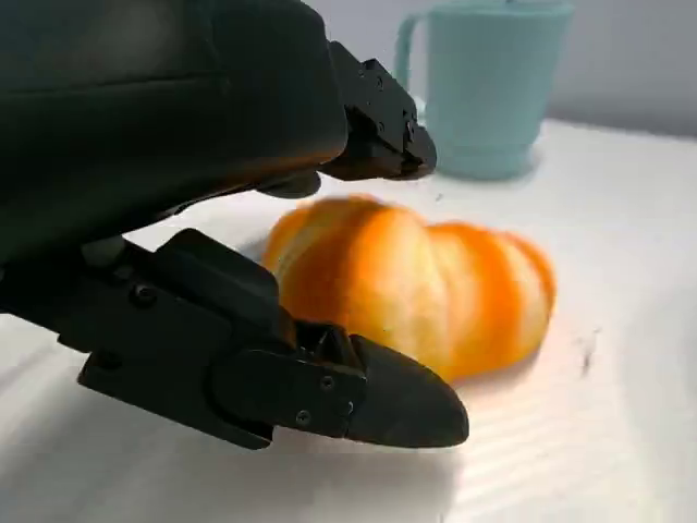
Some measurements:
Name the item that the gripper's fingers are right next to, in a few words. an orange and cream, pumpkin-like object
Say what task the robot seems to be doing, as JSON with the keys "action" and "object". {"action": "grasping", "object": "orange and cream pumpkin-like object"}
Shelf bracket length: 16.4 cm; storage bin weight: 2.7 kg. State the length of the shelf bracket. 16.4 cm
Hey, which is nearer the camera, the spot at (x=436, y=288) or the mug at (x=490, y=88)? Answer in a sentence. Comparing the spot at (x=436, y=288) with the mug at (x=490, y=88), the nearer to the camera is the spot at (x=436, y=288).
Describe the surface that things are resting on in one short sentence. Things are resting on a white, flat surface like a tabletop.
